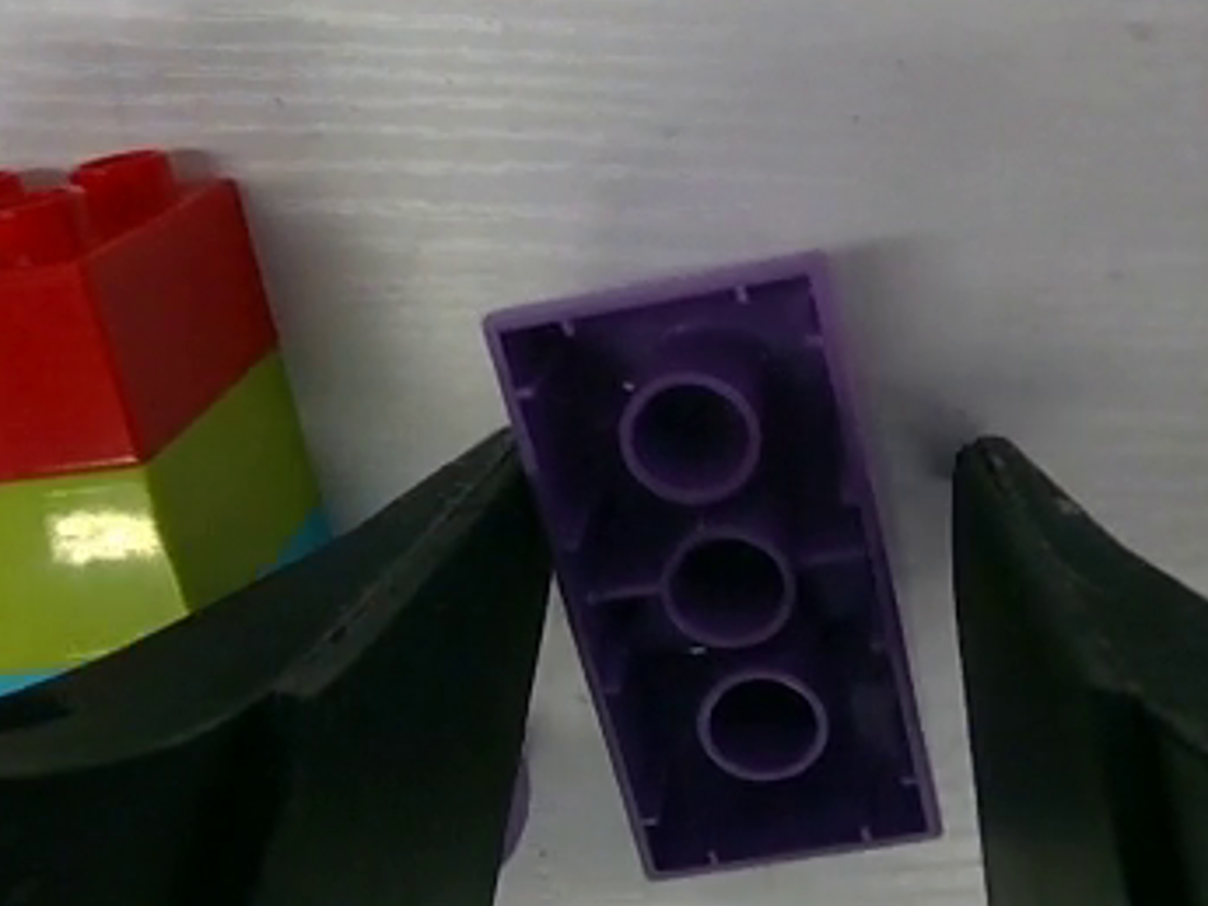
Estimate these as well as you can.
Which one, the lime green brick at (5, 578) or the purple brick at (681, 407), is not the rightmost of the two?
The lime green brick
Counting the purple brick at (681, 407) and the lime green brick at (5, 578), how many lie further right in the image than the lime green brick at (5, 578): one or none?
One
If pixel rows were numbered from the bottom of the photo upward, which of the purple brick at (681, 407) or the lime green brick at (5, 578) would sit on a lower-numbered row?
The lime green brick
